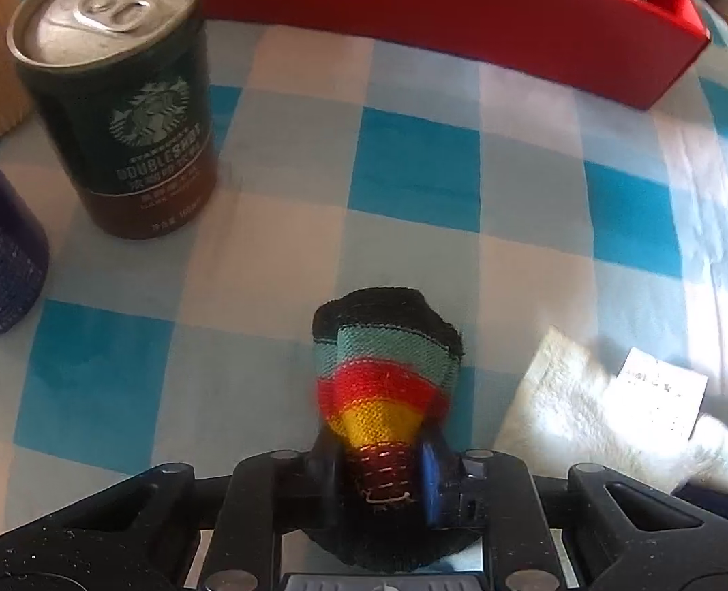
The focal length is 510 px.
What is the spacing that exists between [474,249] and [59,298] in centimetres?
16.2

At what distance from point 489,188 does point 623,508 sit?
6.25 inches

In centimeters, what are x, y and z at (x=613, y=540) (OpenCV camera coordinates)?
(3.8, 3.7, 6.4)

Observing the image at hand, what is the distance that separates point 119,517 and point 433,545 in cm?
8.2

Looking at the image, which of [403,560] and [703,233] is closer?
[403,560]

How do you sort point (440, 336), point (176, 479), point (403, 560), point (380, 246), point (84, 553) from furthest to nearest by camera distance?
point (380, 246)
point (440, 336)
point (403, 560)
point (176, 479)
point (84, 553)

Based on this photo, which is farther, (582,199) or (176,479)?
(582,199)

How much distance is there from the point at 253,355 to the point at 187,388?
0.03 m

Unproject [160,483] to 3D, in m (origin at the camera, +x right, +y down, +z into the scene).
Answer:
(-0.037, 0.034, 0.083)

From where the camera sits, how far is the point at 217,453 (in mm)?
158

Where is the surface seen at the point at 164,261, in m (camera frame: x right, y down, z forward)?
(-0.073, -0.013, 0.178)

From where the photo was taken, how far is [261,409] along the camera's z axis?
0.17 metres

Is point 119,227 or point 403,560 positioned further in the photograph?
point 119,227

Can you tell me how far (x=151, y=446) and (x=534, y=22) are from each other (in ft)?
0.79

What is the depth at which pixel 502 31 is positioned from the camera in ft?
0.71

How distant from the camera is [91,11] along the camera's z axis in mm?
104

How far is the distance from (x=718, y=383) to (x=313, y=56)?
0.815 feet

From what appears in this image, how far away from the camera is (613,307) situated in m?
0.20

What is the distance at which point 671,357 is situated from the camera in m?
0.20

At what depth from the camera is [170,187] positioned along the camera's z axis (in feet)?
0.51

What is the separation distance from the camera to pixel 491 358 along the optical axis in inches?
7.29

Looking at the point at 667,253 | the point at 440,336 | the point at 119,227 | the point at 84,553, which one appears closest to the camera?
the point at 84,553

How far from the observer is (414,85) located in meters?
0.23
